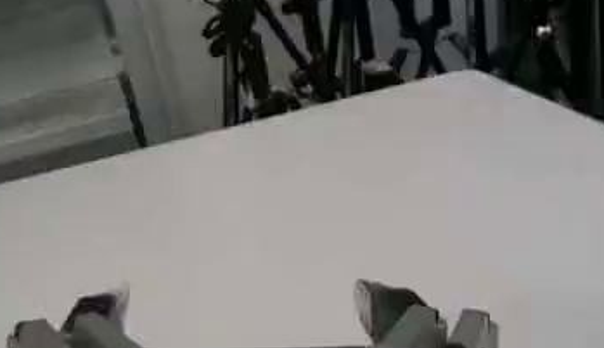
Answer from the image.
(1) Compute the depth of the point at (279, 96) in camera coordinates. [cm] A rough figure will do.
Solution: 119 cm
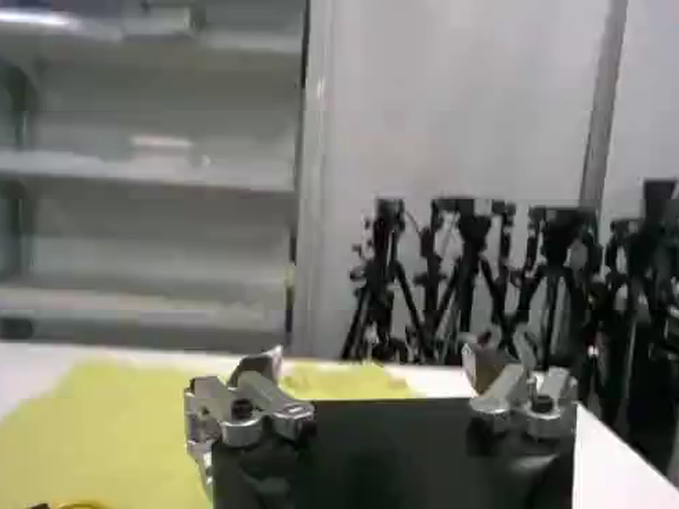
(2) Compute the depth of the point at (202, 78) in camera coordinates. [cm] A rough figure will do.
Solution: 151 cm
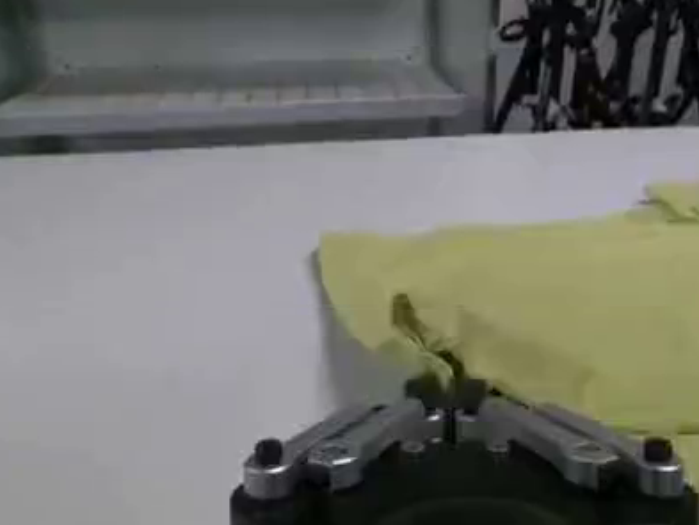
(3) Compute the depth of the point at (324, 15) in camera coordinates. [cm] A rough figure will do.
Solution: 136 cm
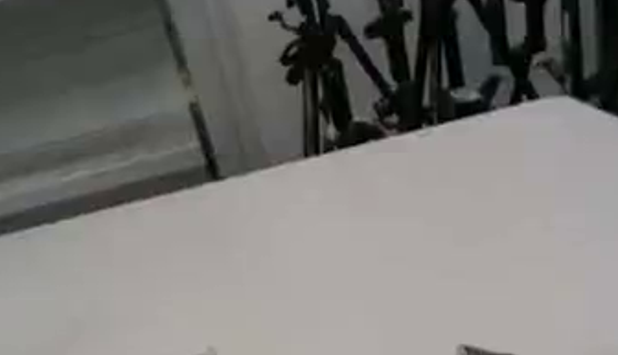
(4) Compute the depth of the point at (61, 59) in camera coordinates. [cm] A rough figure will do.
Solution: 144 cm
